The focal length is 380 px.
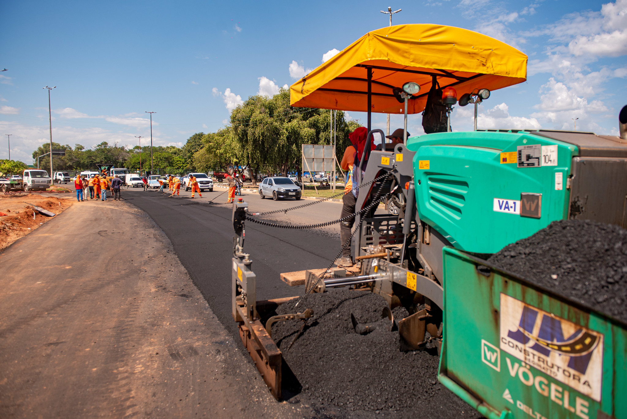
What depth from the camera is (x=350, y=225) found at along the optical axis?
525 centimetres

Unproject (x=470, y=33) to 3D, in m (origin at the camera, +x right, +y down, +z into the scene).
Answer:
(1.50, -1.68, 3.62)

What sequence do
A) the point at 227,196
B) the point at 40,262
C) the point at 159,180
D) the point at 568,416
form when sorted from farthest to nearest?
1. the point at 159,180
2. the point at 227,196
3. the point at 40,262
4. the point at 568,416

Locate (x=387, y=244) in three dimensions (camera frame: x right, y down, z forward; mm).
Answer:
(843, 401, 4312)

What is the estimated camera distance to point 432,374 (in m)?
3.05

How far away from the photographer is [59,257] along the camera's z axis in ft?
24.7

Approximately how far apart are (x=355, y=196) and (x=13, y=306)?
4.63m

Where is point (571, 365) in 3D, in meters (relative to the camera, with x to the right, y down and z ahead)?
(1.02, 0.62, 1.50)

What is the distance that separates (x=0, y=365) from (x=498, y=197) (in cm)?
433

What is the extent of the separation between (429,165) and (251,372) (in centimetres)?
229

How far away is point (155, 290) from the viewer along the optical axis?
554 cm

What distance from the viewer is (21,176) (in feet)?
140

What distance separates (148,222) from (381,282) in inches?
439

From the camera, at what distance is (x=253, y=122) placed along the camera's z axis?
116 ft

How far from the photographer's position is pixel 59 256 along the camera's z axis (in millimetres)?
7629

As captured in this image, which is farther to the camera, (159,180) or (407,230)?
(159,180)

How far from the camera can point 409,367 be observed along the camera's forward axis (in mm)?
3086

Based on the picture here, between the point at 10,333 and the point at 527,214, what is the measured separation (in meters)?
5.03

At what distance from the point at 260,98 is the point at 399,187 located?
36081mm

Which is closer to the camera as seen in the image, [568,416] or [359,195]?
[568,416]

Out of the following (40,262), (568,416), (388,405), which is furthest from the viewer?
(40,262)

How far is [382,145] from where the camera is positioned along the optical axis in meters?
4.33
